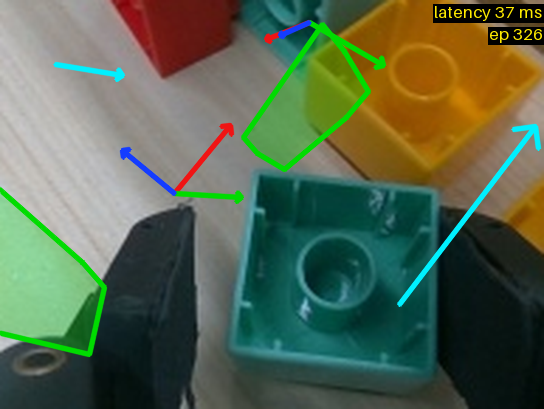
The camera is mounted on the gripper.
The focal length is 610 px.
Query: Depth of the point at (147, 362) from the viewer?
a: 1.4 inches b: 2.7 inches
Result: b
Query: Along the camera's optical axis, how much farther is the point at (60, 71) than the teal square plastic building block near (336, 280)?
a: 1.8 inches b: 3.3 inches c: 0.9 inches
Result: a
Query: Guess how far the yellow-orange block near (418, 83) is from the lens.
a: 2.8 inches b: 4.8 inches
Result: b
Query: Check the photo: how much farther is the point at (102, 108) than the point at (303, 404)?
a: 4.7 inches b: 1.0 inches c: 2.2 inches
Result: b
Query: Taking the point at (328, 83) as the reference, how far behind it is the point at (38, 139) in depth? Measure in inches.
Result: 0.8 inches
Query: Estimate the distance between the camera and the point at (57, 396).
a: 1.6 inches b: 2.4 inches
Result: b
